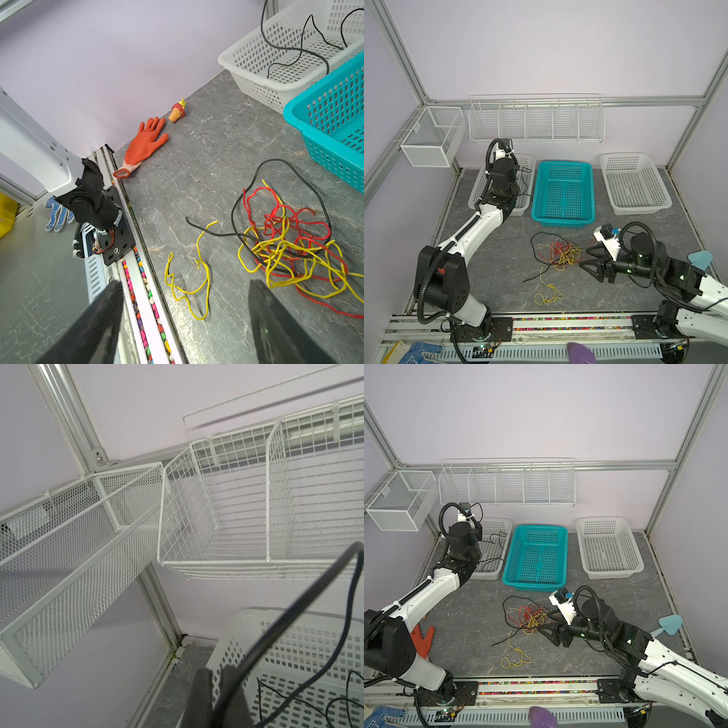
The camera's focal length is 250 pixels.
Does the spot at pixel [150, 431] or the spot at pixel [77, 473] sit farther from the camera?
the spot at pixel [77, 473]
Does the spot at pixel [117, 725] or the spot at pixel [306, 421] sit farther from the camera?
the spot at pixel [117, 725]
Does the spot at pixel [38, 445] or the spot at pixel [196, 666] sit farther from the camera?
the spot at pixel [196, 666]
Estimate the camera's range to the spot at pixel [210, 436]. [inches] Roughly is fine. Spell it out.
twelve inches
If you measured straight from the spot at pixel [38, 445] to the spot at pixel [306, 421] with a ruler, what would you get in inches? Roughly is fine. Spell it out.
fifteen inches
